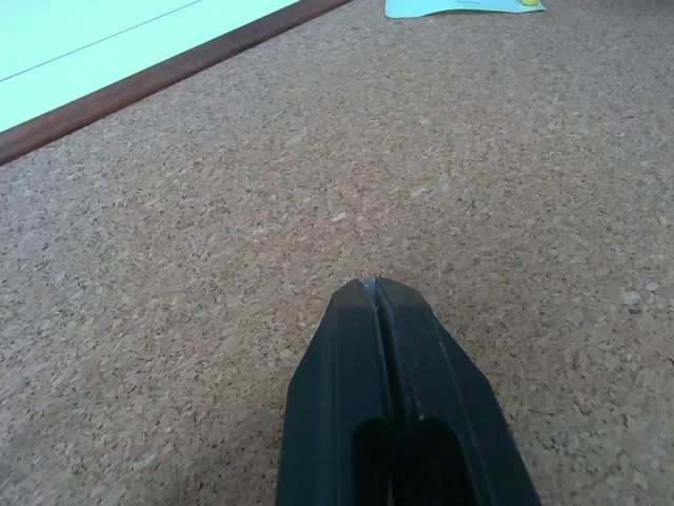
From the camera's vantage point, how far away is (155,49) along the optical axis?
0.734 feet

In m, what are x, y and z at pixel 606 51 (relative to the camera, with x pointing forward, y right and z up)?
(0.167, 0.109, 0.084)

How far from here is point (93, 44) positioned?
0.761 feet

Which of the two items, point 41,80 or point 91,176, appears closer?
point 91,176

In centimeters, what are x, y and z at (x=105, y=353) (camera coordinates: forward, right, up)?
(10.2, -5.7, -2.4)

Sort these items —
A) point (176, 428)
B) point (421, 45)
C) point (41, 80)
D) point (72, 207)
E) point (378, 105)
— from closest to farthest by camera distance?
1. point (176, 428)
2. point (72, 207)
3. point (378, 105)
4. point (421, 45)
5. point (41, 80)

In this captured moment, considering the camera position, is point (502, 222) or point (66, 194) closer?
point (502, 222)

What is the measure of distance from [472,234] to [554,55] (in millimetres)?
105

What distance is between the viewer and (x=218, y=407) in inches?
3.62

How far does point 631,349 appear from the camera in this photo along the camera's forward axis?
0.093 m

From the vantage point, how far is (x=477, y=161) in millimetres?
133

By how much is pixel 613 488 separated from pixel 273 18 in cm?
22.0

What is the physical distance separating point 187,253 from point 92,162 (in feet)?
0.204

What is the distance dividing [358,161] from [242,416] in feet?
0.280

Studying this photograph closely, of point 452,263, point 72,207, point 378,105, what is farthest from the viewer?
point 378,105

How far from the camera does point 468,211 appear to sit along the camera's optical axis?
12.1 centimetres

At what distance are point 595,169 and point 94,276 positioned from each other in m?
0.152

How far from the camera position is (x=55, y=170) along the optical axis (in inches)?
5.76

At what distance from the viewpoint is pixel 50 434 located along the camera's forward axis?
0.091m

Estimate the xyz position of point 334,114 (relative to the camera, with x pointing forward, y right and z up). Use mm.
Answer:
(154, -1, 52)

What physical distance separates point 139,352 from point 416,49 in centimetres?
15.9

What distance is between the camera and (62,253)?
0.402 feet

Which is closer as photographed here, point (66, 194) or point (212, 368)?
point (212, 368)
